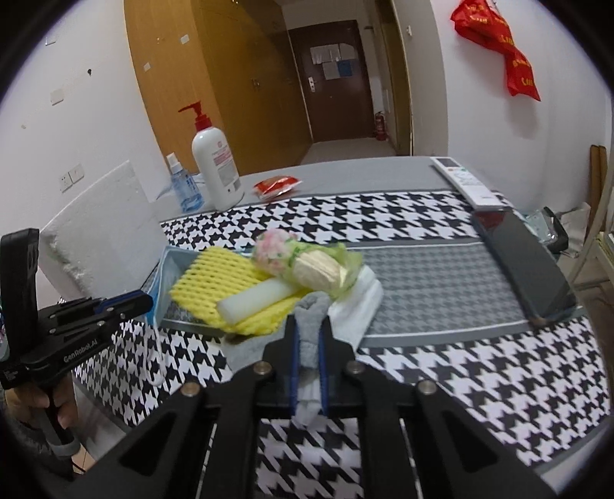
<question>From the camera, how far is the point at (165,282)?
(A) 0.222 m
(B) 0.325 m</question>
<answer>A</answer>
<question>Next: depth of the point at (339,96) minus depth of the point at (456,370).
(A) 1.306 m
(B) 2.794 m</question>
<answer>B</answer>
<question>Camera-to-point at (469,205) range?
(A) 0.185 m
(B) 0.266 m
(C) 0.382 m</question>
<answer>B</answer>
<question>Distance, the point at (456,370) to the point at (266,322)?
(A) 0.040 m
(B) 0.138 m
(C) 0.075 m
(D) 0.256 m</question>
<answer>B</answer>
<question>depth from camera for the point at (230,429)
(A) 0.048 m
(B) 0.032 m</question>
<answer>A</answer>
<question>What's the z-distance of the point at (266,322) from the camera?
(A) 0.481 m
(B) 0.150 m
(C) 0.269 m</question>
<answer>B</answer>
